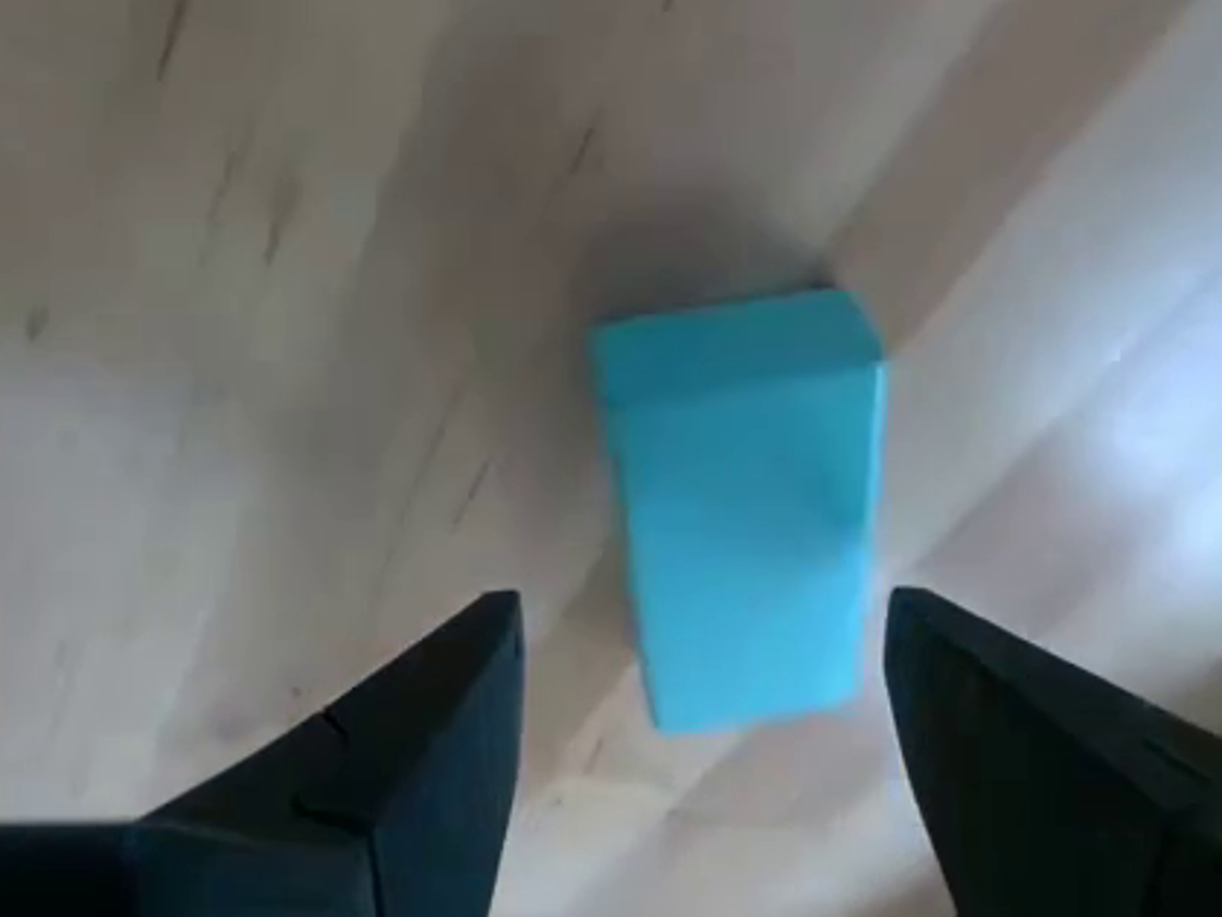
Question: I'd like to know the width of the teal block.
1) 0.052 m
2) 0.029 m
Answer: 2

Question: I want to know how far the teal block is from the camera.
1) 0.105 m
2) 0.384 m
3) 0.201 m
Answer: 1

